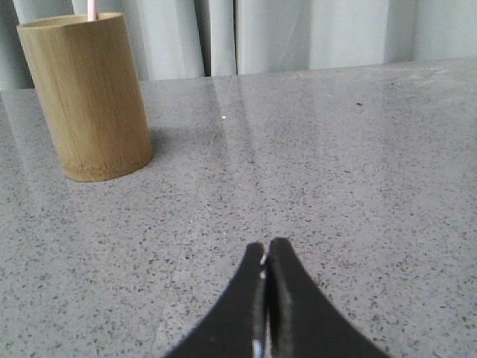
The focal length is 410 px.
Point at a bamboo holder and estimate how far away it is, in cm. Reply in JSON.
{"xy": [81, 64], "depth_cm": 31.4}
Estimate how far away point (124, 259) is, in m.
0.259
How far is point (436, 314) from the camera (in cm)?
20.3
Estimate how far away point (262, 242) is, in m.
0.264
